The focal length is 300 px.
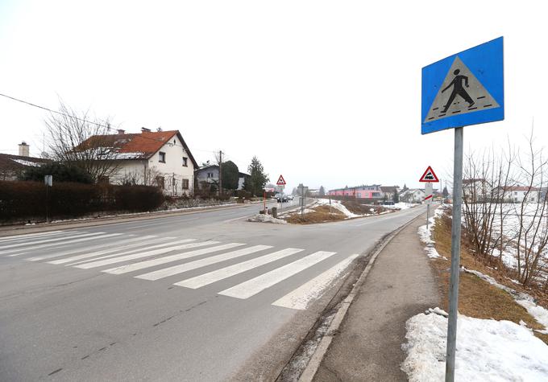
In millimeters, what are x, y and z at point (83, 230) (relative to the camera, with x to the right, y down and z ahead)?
(-9438, 1955, 15039)

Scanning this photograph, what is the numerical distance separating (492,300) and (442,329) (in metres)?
1.97

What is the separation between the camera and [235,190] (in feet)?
190

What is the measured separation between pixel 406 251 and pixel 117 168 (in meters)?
28.3

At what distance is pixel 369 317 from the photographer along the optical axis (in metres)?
4.32

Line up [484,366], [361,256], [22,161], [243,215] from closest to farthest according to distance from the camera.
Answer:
[484,366]
[361,256]
[243,215]
[22,161]

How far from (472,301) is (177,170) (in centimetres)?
3804

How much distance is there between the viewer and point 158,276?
6223 millimetres

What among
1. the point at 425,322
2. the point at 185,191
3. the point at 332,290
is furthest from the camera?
the point at 185,191

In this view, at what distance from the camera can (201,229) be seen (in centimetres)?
1460

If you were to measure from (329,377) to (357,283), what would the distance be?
10.9 ft

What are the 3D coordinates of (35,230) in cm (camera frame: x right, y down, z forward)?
(-1196, 198, 1526)

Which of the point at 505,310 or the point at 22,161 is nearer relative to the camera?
the point at 505,310

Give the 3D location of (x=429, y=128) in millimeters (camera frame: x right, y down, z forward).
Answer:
(1316, -530, 2562)

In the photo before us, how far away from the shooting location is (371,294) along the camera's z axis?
532 centimetres

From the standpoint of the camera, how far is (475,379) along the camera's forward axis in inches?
104

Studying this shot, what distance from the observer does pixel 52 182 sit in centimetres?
1920

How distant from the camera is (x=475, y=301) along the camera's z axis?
4.80 metres

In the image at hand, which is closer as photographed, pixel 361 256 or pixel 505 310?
pixel 505 310

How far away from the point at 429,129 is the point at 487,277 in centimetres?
579

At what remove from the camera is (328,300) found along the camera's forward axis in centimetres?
514

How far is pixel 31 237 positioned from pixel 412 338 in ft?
49.3

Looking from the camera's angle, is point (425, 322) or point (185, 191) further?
point (185, 191)
